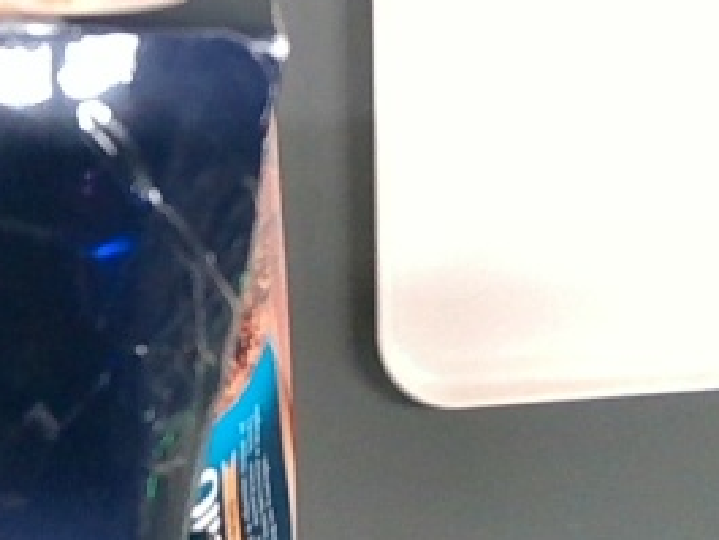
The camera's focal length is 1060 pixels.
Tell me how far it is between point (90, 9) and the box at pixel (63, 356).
Best guess: 0.026m.
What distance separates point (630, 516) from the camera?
Around 0.473m.
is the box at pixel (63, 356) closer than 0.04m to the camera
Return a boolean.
false
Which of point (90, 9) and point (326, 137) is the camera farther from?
The more distant is point (326, 137).
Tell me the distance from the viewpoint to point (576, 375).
0.446m from the camera.
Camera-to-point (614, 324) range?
It's about 0.445m away.
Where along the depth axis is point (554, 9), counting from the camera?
0.404m.
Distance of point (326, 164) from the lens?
It's roughly 0.404m from the lens.
